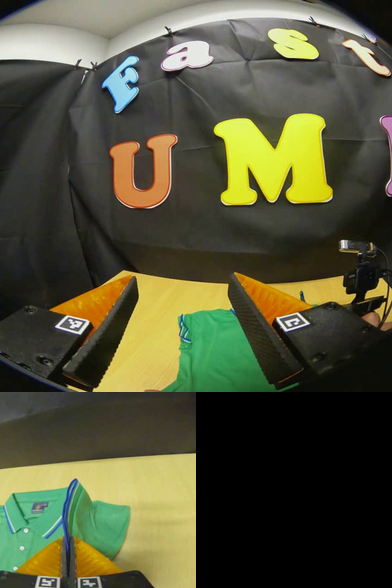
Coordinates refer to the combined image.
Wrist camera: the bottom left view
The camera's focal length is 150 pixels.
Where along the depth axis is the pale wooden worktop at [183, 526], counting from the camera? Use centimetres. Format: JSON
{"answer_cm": 21.8}
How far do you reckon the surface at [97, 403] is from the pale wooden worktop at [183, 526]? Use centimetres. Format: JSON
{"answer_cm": 30.8}
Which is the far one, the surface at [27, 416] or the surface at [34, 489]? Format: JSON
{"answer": "surface at [34, 489]"}
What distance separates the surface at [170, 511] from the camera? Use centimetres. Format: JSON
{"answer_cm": 24.6}
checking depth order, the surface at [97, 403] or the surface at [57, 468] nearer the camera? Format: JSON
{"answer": "surface at [97, 403]"}
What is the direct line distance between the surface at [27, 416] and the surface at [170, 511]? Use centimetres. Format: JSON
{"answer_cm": 37.1}
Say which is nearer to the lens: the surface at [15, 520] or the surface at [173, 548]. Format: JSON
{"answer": "surface at [173, 548]"}
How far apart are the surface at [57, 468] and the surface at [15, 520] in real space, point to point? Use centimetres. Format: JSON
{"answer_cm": 19.8}
